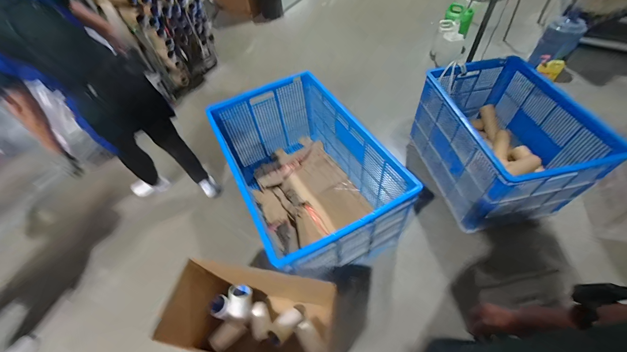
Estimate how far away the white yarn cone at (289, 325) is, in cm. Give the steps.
Endpoints: (303, 305), (270, 340)
Actual size ≈ 21.8 cm
Apparent size = sqrt((303 - 270)^2 + (340 - 305)^2) = 48 px
Focal length ≈ 270 px
Distance = focal length * actual size / apparent size = 270 * 21.8 / 48 = 122.6 cm
